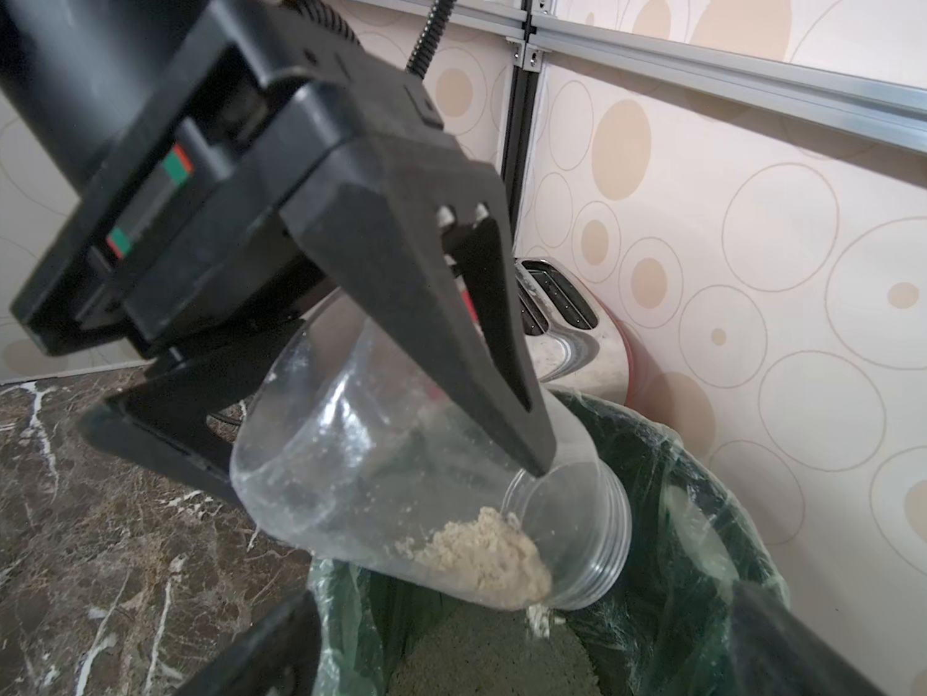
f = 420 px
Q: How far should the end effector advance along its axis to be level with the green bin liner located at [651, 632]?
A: Approx. 116 millimeters
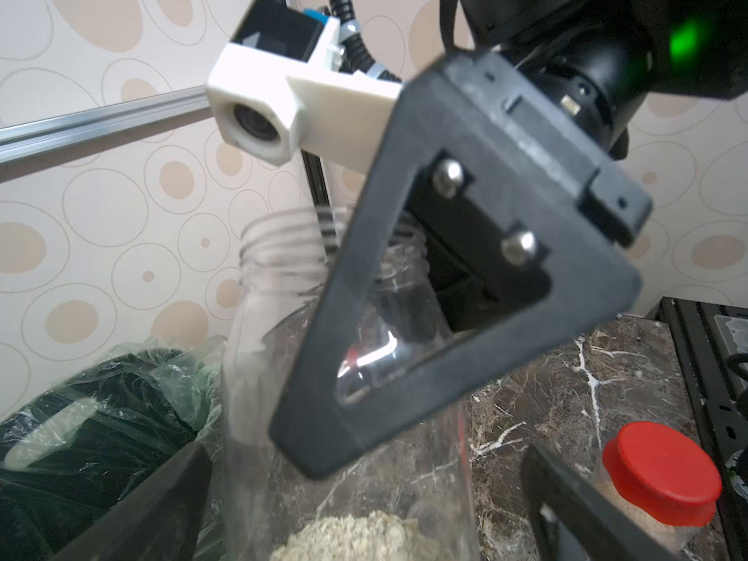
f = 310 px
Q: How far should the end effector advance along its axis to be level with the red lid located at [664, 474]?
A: Approx. 95 millimeters
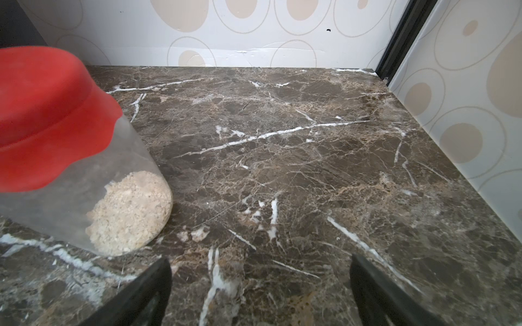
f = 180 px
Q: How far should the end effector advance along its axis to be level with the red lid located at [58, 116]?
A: Approx. 11 millimeters
